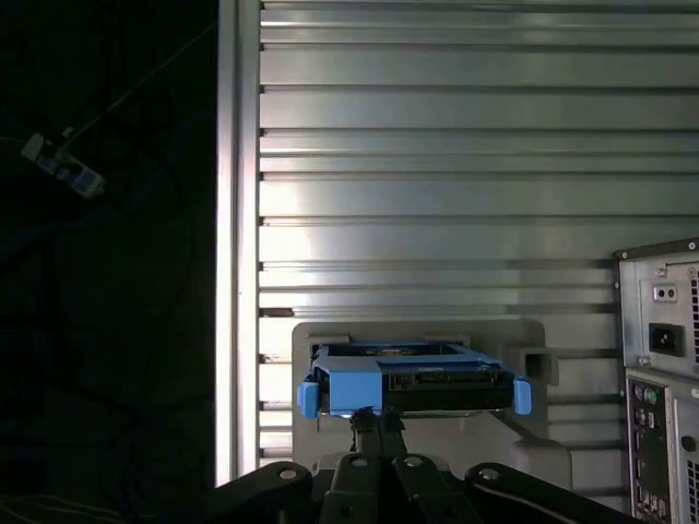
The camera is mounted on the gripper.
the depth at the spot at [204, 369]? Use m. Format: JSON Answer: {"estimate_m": 1.184}
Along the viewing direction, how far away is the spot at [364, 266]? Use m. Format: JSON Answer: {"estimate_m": 0.378}
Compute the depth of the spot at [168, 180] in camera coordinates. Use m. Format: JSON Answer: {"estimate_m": 1.210}
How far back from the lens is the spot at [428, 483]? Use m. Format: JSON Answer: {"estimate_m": 0.102}
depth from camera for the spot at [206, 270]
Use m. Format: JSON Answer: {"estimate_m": 1.200}
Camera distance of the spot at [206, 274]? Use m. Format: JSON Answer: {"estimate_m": 1.200}
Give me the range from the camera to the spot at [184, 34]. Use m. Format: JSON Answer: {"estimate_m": 1.241}
